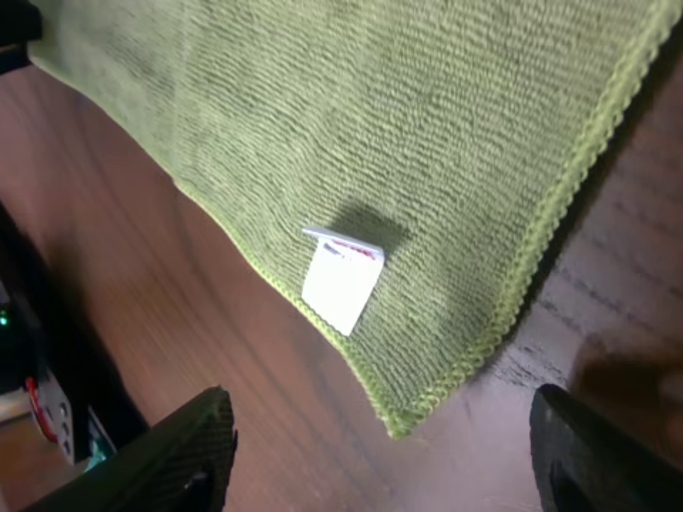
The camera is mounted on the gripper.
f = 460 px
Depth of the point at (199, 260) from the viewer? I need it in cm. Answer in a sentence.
The distance from the camera to the point at (199, 260) comes out to 20.0 centimetres.

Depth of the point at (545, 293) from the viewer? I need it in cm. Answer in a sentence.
The distance from the camera to the point at (545, 293) comes out to 9.5 centimetres.

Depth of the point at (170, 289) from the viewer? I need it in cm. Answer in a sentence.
The distance from the camera to the point at (170, 289) comes out to 22.7 centimetres.

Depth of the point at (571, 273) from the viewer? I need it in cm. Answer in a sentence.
The distance from the camera to the point at (571, 273) comes out to 9.0 centimetres.

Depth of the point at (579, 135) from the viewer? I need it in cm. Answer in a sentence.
The distance from the camera to the point at (579, 135) comes out to 8.2 centimetres.

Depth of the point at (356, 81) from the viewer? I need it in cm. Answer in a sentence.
The distance from the camera to the point at (356, 81) comes out to 11.8 centimetres.

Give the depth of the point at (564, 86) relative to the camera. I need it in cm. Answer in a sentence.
The distance from the camera to the point at (564, 86) comes out to 8.4 centimetres.

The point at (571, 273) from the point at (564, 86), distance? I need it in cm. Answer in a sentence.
The Euclidean distance from the point at (571, 273) to the point at (564, 86) measures 3.7 centimetres.

